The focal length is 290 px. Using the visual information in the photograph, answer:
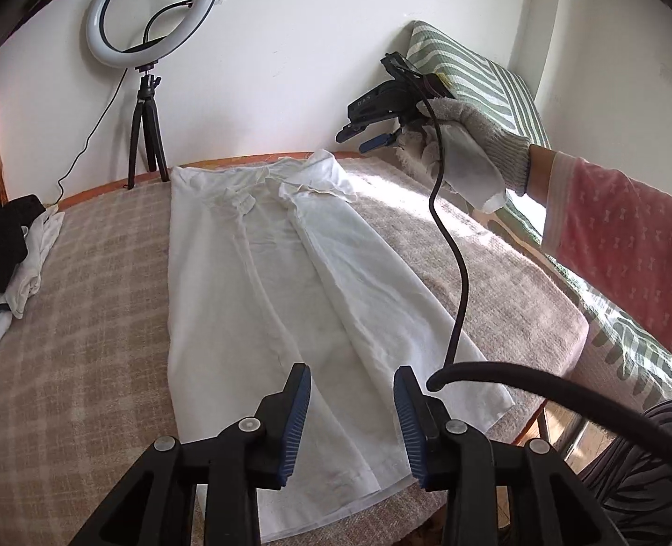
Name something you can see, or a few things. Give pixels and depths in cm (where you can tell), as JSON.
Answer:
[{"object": "pink sleeve", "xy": [639, 248]}, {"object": "small black tripod", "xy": [146, 126], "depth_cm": 39.1}, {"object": "checked blanket", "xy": [88, 346]}, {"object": "black cable", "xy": [461, 265]}, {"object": "white shirt", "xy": [270, 276], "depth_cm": 26.5}, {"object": "ring light", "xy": [153, 18]}]

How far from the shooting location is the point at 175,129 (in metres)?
0.461

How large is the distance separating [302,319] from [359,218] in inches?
7.62

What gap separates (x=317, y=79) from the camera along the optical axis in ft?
1.774

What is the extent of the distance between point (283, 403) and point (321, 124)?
2.183 feet

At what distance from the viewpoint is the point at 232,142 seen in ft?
1.797

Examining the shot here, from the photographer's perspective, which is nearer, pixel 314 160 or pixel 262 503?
pixel 262 503

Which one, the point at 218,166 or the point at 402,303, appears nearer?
the point at 402,303

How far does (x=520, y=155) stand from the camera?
220 millimetres

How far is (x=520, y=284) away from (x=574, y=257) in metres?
0.148

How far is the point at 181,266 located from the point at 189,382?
133 mm

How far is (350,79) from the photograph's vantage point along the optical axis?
57.2 centimetres

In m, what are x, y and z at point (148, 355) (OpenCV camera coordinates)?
(-0.146, 0.060, 0.181)

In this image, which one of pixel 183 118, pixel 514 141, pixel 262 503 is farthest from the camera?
pixel 183 118

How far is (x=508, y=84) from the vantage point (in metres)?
0.632

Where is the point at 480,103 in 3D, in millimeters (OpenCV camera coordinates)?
(332, -409, 531)

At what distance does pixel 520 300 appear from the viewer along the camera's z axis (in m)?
0.307

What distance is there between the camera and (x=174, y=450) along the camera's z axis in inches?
2.38
